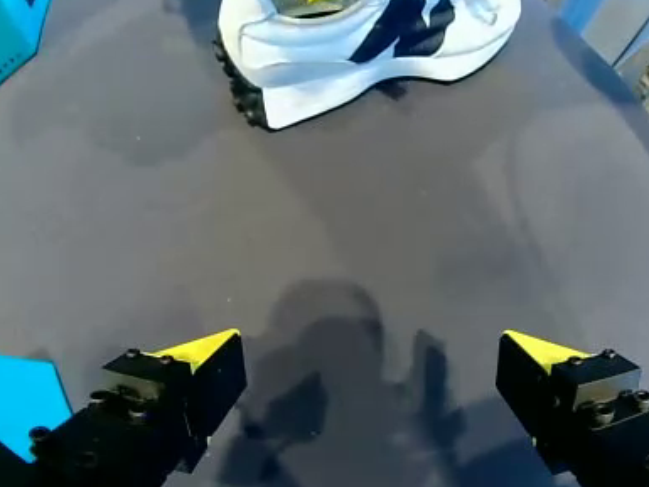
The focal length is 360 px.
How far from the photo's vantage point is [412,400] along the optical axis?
0.672ft

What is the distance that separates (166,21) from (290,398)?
0.388 m

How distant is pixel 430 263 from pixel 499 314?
0.197 feet

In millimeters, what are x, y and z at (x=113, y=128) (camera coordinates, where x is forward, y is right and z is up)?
(272, -196, 96)

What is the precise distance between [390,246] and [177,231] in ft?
0.492

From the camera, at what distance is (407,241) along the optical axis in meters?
0.235

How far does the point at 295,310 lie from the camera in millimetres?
224

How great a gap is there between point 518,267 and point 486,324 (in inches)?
1.92

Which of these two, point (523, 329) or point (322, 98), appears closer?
point (523, 329)

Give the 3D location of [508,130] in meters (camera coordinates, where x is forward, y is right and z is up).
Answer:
(0.258, 0.152, 0.093)

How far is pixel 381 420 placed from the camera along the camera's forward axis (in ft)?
0.664

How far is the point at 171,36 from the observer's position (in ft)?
0.998

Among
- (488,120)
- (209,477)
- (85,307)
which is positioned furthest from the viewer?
(488,120)

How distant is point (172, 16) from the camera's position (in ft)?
1.037

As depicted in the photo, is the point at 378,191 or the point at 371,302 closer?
the point at 371,302

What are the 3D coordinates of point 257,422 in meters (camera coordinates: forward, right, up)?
(0.204, -0.045, -0.114)

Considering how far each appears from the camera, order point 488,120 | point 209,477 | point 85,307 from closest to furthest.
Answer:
point 209,477
point 85,307
point 488,120

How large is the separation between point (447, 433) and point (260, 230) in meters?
0.183

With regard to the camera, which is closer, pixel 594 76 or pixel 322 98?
pixel 322 98

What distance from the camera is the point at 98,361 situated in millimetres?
216

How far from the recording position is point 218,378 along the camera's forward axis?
0.318 ft

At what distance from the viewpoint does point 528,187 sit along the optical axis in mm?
243

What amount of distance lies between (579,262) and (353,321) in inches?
7.02
